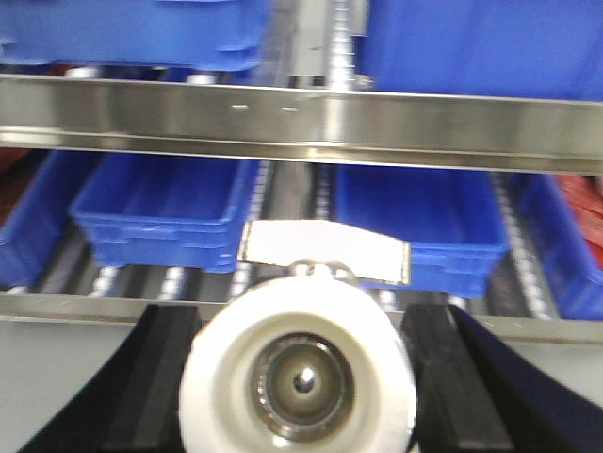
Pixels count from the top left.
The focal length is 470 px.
Find which of the spot at (x=477, y=361) and the spot at (x=568, y=240) lies farther from the camera.
=> The spot at (x=568, y=240).
Of the spot at (x=55, y=98) and the white-capped valve @ (x=297, y=378), which sits deeper in the scene?
=> The spot at (x=55, y=98).
Is the spot at (x=149, y=432) nearer the camera than the spot at (x=69, y=192) is? Return a boolean.
=> True
What's the distance to the spot at (x=545, y=255) from the camera position? Round it. Don't use digits.
=> One hundred seven centimetres.
Report the depth value at the spot at (x=418, y=236). Round it. Don't use digits.
=> One hundred twelve centimetres.
distance from the spot at (x=568, y=240) to the white-capped valve @ (x=297, y=378)? Round it. Don't use digits.
=> One hundred one centimetres.
The spot at (x=149, y=432) from the spot at (x=477, y=361), distance? Round it. Don't use digits.
=> Six centimetres.
